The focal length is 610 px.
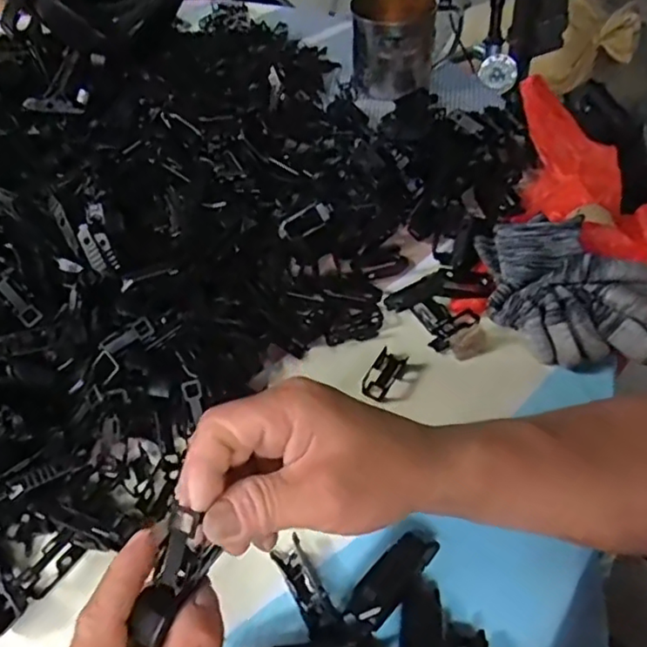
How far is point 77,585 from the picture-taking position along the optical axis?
1.176ft

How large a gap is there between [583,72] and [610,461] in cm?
218.3

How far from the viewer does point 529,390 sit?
17.49 inches

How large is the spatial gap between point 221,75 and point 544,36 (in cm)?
77.6

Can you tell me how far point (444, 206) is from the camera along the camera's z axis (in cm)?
55.5

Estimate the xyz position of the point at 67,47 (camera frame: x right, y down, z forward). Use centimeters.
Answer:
(-30.3, -32.6, 71.1)

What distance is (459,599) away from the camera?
1.139 ft

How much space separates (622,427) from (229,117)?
450mm

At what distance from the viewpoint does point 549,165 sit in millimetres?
561

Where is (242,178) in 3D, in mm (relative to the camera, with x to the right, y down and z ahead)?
(-75, -133, 559)

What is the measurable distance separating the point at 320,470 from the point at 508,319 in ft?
0.781

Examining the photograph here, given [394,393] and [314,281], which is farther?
[314,281]

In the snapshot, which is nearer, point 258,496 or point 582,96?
point 258,496

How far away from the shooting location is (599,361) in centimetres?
43.7

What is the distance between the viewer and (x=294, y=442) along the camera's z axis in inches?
10.98

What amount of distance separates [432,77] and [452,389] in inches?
17.34

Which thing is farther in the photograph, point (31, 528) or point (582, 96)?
point (582, 96)

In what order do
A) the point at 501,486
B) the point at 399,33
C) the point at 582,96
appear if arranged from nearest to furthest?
the point at 501,486, the point at 399,33, the point at 582,96

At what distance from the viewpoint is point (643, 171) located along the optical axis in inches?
41.53

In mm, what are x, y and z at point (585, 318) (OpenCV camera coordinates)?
(188, -4, 441)

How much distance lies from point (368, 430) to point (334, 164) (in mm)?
356

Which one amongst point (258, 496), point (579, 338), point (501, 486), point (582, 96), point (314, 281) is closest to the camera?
point (258, 496)

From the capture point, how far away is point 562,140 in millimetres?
554
